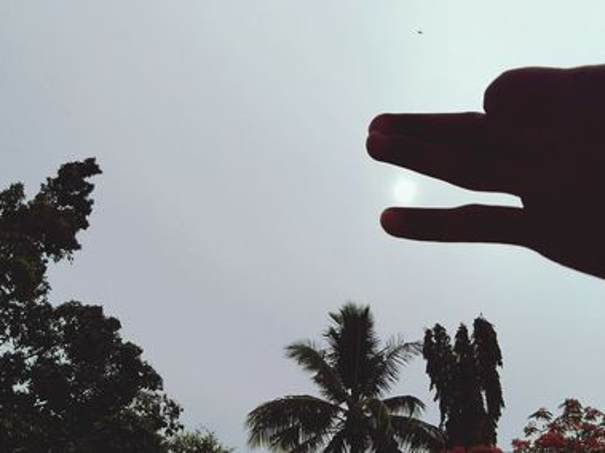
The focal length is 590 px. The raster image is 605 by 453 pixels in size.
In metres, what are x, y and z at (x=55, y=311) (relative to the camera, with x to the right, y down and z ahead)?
(-6.73, 2.32, 16.02)

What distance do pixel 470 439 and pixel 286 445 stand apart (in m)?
6.30

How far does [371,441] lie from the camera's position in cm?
1863

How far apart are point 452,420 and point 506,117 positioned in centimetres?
2115

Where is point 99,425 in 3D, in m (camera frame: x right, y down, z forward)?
(-5.13, 5.03, 14.93)

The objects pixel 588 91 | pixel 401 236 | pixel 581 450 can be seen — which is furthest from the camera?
pixel 581 450

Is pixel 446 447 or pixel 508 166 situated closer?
pixel 508 166

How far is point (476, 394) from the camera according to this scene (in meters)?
21.2

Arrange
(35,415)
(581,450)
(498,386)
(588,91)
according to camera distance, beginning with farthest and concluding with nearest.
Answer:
1. (498,386)
2. (35,415)
3. (581,450)
4. (588,91)

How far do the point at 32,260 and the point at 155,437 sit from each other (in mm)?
5754

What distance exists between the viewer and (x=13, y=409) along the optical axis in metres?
15.0

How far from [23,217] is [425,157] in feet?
56.5

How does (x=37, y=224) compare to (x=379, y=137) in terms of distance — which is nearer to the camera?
(x=379, y=137)

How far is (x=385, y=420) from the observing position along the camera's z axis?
705 inches

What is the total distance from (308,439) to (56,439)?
25.3 feet

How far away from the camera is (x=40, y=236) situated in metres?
16.6

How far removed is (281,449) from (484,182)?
731 inches

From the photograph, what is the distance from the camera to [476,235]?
4.52 ft

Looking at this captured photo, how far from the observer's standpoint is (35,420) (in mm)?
14788

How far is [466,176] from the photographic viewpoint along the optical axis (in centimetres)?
133

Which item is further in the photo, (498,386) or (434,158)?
(498,386)

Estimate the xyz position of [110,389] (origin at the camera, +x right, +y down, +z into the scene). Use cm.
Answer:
(-512, 438, 1579)

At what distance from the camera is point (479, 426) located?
66.1ft
